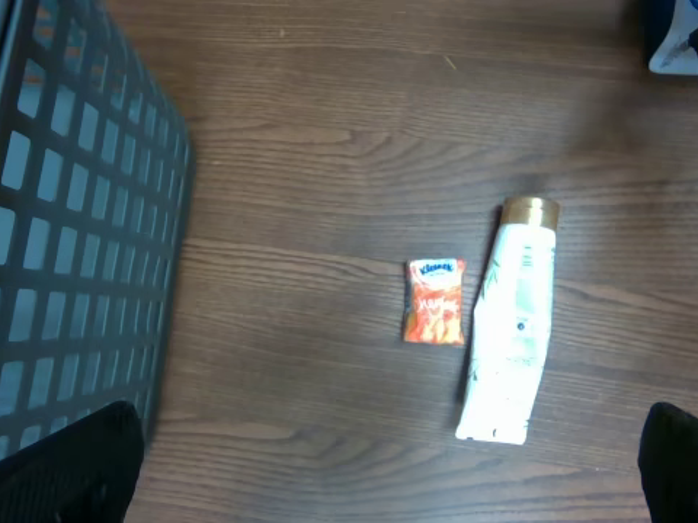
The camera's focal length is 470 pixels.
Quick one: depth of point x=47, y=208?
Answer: 25.6 cm
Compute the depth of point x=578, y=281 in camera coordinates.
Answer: 41.7 cm
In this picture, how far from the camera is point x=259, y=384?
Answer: 44.0 cm
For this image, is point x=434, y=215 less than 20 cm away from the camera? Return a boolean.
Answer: False
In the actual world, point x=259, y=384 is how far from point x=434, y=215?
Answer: 22.5 cm
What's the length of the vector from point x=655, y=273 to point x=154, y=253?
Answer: 44.0 cm
